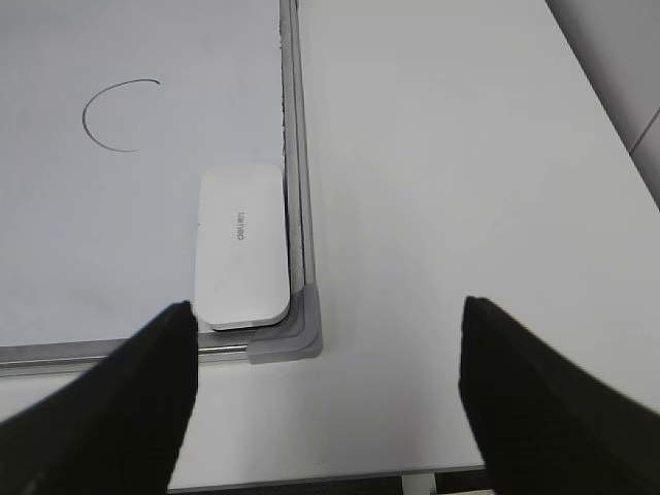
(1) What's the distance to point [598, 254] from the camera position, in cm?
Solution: Depth: 37.1 cm.
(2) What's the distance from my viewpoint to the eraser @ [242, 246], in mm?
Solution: I'd say 337 mm.
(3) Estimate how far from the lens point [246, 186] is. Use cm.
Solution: I'd say 37.2 cm.
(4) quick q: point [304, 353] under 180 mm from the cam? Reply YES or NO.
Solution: NO.
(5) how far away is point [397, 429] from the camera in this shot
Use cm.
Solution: Maybe 30.3 cm.
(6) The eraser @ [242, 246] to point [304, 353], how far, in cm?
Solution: About 8.1 cm.
